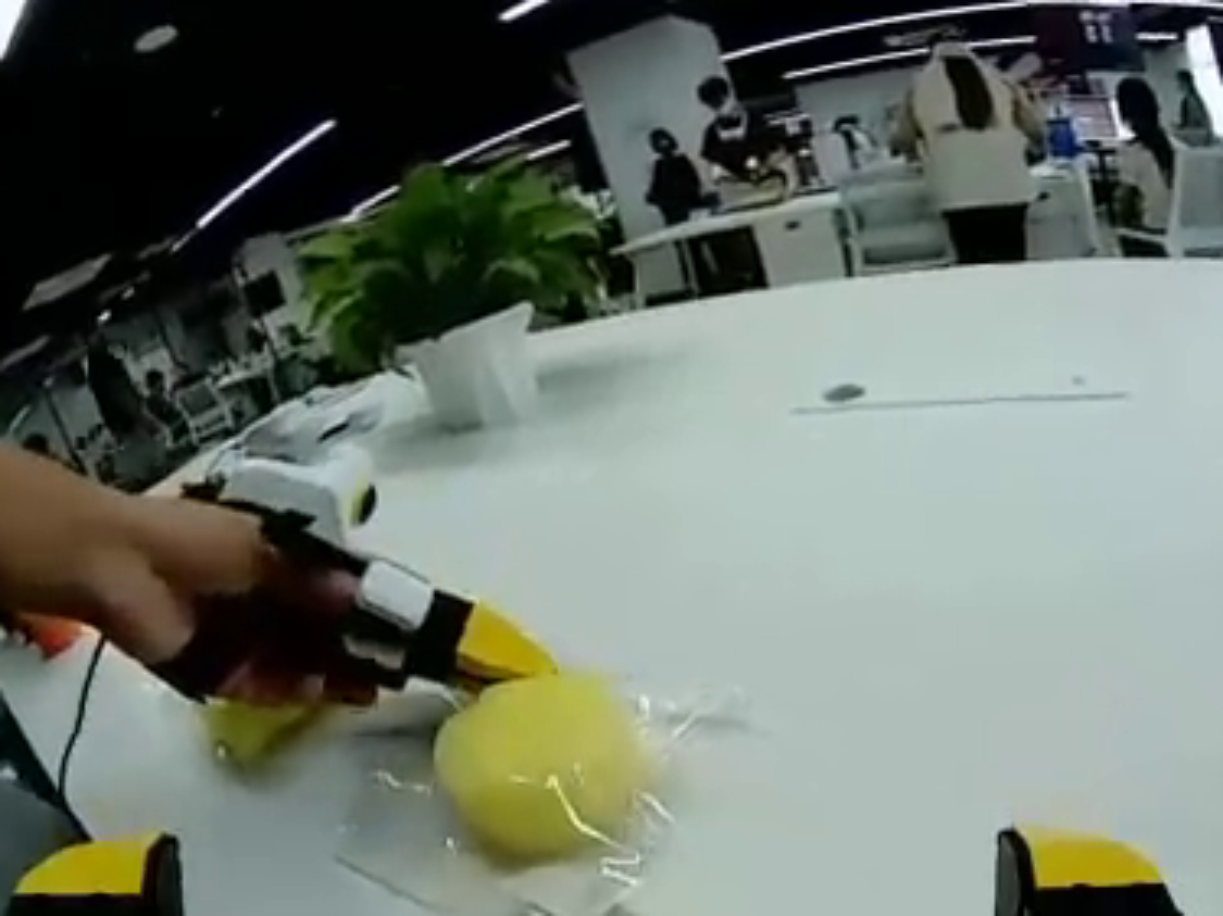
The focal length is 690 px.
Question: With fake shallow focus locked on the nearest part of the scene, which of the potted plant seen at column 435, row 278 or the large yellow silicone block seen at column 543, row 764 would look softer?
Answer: the potted plant

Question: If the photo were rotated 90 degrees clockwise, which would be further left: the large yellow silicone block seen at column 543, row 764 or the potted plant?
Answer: the large yellow silicone block

